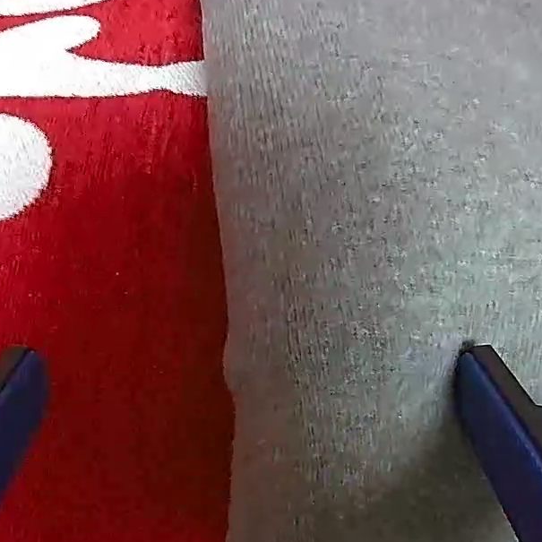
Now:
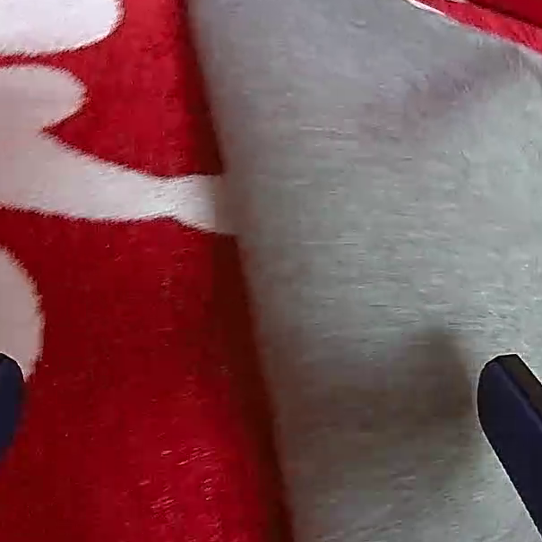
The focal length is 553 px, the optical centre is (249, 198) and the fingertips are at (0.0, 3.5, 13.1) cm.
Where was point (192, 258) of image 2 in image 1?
[176, 115]
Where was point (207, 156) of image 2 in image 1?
[195, 49]
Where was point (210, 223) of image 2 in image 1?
[193, 90]
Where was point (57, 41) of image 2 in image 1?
out of view
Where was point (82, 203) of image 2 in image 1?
[93, 88]
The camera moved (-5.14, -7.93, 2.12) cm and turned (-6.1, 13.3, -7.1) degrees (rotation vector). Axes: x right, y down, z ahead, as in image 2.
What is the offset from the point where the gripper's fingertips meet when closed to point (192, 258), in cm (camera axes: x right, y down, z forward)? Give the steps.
Match in image 1: (176, 115)
Lens distortion: small
Corrected for the turn = (176, 115) rotated by (6.1, -13.3, 7.1) degrees = (51, 29)
Disparity in y = 29 − 258 = -229 px
Pixels from centre = 29 − 198 = -169 px
Depth = (focal length × move down − pixels from centre × move ahead) / disparity = (553 × (-7.93) − (-169) × 2.12) / (-229) = (-4385.29 − (-358.28)) / (-229) = -4027.01 / (-229) = 17.6 cm
Right of the camera = (x − centre x) × depth / focal length = (192 − 249) × 17.6 / 553 = -1.8 cm
Down from the camera = (y − centre y) × depth / focal length = (258 − 198) × 17.6 / 553 = 1.9 cm
Offset = (right, down, depth) − fingertips = (-1.8, 1.9, 17.6) − (0.0, 3.5, 13.1) = (-1.8, -1.6, 4.5) cm
Would closing now pinch that exact spot? no
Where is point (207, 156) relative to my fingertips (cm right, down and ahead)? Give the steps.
Match in image 1: (195, 49)
Lens distortion: small
Corrected for the turn = (195, 49) rotated by (6.1, -13.3, 7.1) degrees = (80, -40)
Disparity in y = -40 − 156 = -196 px
Pixels from centre = -40 − 198 = -238 px
Depth = (focal length × move down − pixels from centre × move ahead) / disparity = (553 × (-7.93) − (-238) × 2.12) / (-196) = (-4385.29 − (-504.56)) / (-196) = -3880.73 / (-196) = 19.8 cm
Right of the camera = (x − centre x) × depth / focal length = (207 − 249) × 19.8 / 553 = -1.5 cm
Down from the camera = (y − centre y) × depth / focal length = (156 − 198) × 19.8 / 553 = -1.5 cm
Offset = (right, down, depth) − fingertips = (-1.5, -1.5, 19.8) − (0.0, 3.5, 13.1) = (-1.5, -5.0, 6.7) cm
Would closing now pinch that exact spot? no
